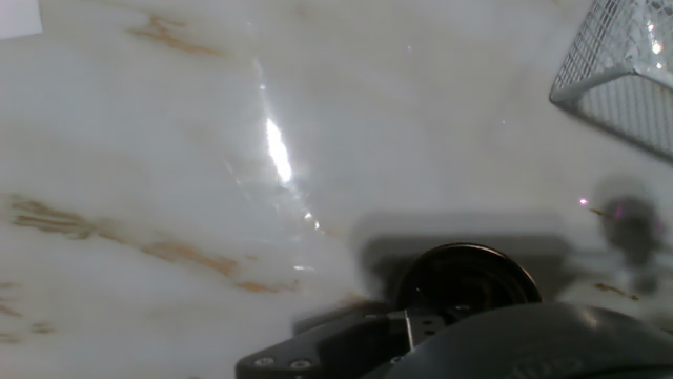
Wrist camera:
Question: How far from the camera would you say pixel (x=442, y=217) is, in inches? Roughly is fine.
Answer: 8 inches.

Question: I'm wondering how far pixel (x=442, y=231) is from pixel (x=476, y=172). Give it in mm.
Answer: 31 millimetres.

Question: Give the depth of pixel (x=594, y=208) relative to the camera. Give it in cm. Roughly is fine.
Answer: 22 centimetres.

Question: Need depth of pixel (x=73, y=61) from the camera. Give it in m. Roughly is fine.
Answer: 0.21 metres.

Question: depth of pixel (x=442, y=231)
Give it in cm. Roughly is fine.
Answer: 22 centimetres.

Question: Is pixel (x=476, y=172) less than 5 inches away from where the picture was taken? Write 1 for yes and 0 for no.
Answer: 0

